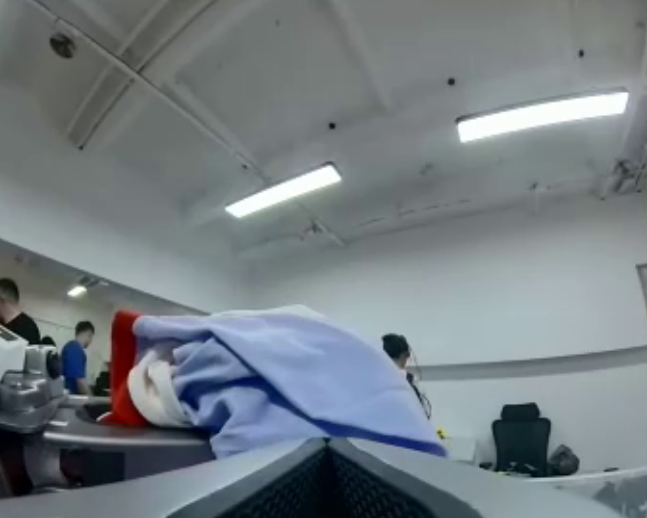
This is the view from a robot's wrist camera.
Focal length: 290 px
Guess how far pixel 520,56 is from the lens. 5.4 feet
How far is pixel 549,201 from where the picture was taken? 8.3 feet
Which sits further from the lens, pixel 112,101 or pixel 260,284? pixel 260,284
